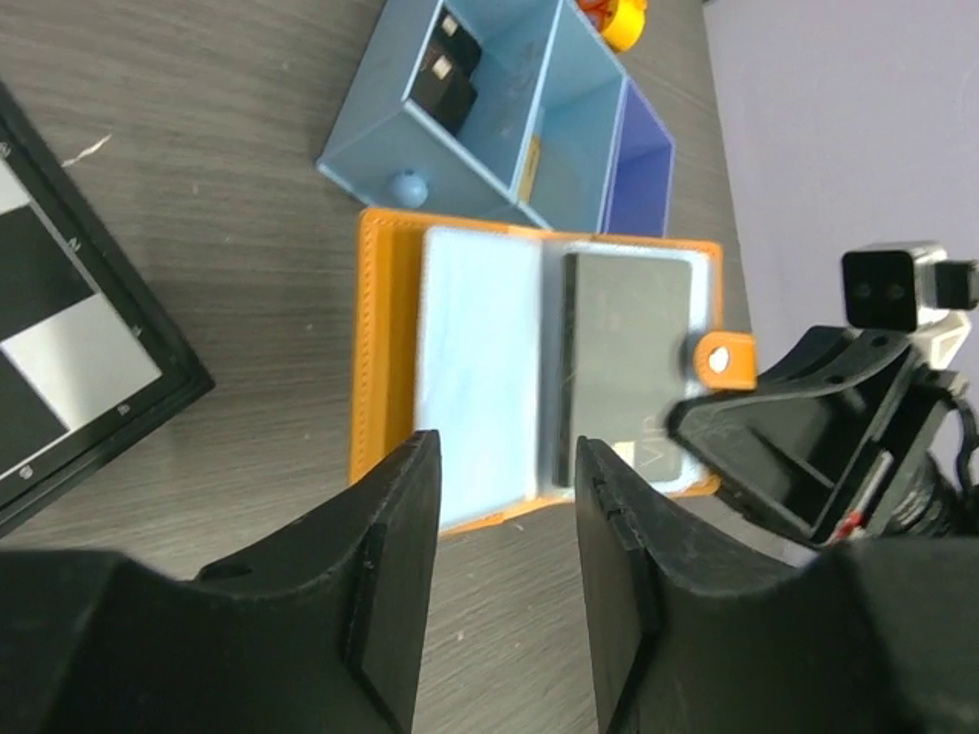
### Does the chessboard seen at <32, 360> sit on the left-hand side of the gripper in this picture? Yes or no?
yes

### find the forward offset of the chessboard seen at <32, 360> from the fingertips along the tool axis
about 0.059 metres

